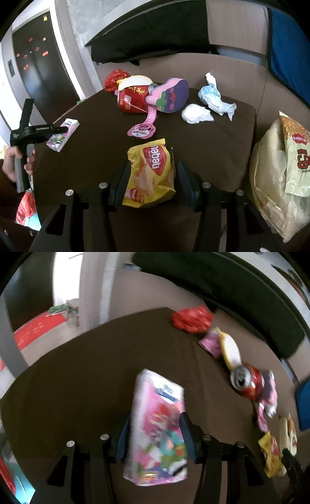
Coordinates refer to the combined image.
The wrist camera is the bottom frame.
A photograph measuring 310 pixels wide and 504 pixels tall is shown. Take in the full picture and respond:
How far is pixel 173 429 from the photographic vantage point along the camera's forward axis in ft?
0.358

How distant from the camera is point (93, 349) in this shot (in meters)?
0.161

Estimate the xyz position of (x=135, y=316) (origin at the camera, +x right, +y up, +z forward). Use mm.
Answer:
(-47, 160, 253)

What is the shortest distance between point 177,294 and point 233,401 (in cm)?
37.1

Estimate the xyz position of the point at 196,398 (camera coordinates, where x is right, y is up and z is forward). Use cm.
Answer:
(6.1, -2.3, 16.7)

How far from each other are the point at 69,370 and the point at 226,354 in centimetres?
28.3

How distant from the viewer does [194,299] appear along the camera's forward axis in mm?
304

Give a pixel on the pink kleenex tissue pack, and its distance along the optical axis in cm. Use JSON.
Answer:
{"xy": [157, 426], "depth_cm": 10.3}

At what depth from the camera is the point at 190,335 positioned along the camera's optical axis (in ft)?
0.899

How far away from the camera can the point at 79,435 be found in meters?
0.096

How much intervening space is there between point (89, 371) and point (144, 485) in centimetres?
14.4

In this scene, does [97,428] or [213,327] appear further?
[213,327]

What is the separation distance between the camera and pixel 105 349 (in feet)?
0.550

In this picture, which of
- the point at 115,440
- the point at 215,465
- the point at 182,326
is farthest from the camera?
the point at 182,326

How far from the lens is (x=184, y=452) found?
10.0 cm

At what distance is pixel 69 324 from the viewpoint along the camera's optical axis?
95.7 centimetres

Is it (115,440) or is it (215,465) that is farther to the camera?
(115,440)

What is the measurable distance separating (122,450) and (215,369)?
228 millimetres
